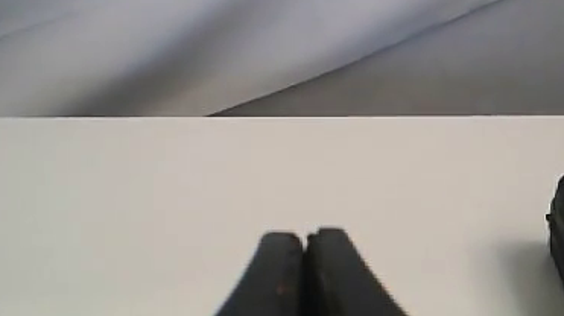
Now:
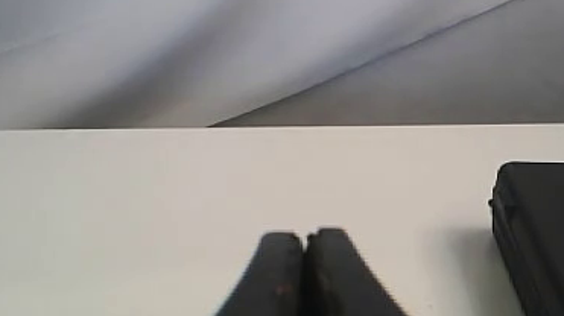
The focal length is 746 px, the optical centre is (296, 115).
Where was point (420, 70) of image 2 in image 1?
[462, 48]
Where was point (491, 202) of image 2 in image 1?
[550, 217]
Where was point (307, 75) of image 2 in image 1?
[341, 52]
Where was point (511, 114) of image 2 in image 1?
[558, 94]
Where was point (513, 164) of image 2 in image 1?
out of view
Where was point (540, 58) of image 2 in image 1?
out of view
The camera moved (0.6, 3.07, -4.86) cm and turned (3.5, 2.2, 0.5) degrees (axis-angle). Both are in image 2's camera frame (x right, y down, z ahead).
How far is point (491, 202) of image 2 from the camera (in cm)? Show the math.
Same point in image 1: (550, 217)
Lens distortion: small
Corrected for the turn = (550, 217) rotated by (-3.5, -2.2, -0.5) degrees = (522, 260)
Disparity in y = 260 - 202 = 58 px
Pixels from centre = 260 - 115 = 145 px
Depth = (focal length · move down - pixels from centre · move ahead) / disparity = (746 · 3.07 - 145 · (-4.86)) / 58 = (2290.22 - (-704.7)) / 58 = 2994.92 / 58 = 51.6 cm
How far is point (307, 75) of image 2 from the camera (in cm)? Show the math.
Same point in image 1: (341, 52)
Lens distortion: small
Corrected for the turn = (341, 52) rotated by (-3.5, -2.2, -0.5) degrees = (312, 98)
Disparity in y = 98 - 75 = 23 px
Pixels from centre = 98 - 115 = -17 px
Depth = (focal length · move down - pixels from centre · move ahead) / disparity = (746 · 3.07 - (-17) · (-4.86)) / 23 = (2290.22 - 82.62) / 23 = 2207.6 / 23 = 96.0 cm
